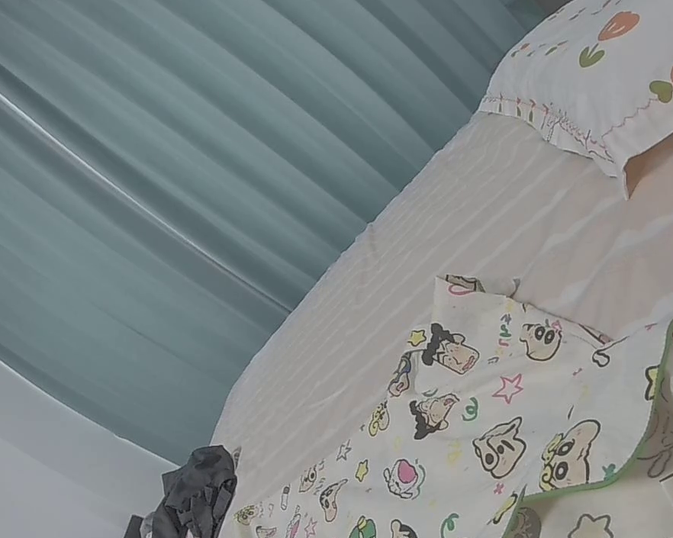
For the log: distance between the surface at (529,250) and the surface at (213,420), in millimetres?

2352 mm

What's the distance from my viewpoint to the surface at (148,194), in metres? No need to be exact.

1.76 m

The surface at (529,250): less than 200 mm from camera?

nope

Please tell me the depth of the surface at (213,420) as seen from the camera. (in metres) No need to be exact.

2.32 m

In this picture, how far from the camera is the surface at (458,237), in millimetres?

557 mm

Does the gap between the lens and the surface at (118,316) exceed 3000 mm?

nope

